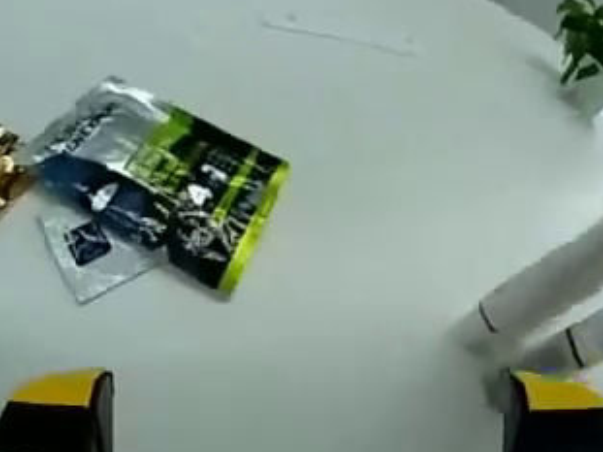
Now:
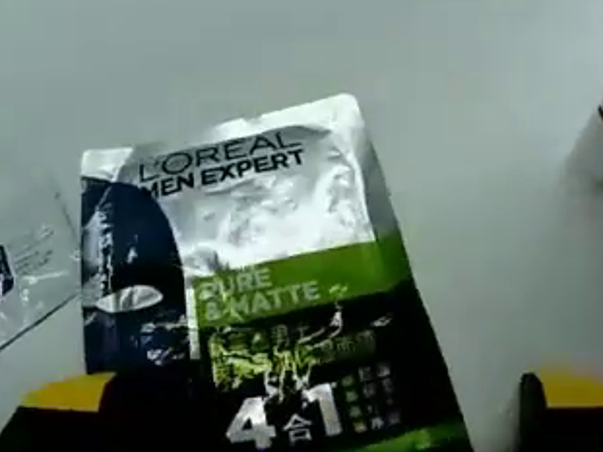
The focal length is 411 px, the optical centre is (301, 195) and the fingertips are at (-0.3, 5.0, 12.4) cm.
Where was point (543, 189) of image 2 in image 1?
[425, 340]
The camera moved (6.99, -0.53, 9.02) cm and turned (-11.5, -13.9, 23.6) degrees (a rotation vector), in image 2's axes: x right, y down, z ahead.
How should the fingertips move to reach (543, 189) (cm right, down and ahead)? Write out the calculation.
Same point in image 1: (425, 340)
Lens distortion: too large to triangulate
Estimated depth ~ 14.3 cm
Right of the camera ~ 9.6 cm
Down from the camera ~ -0.3 cm
Offset = (right, down, depth) - fingertips = (9.6, -0.3, 14.3) - (-0.3, 5.0, 12.4) = (9.9, -5.3, 1.9) cm
Between the fingers? no
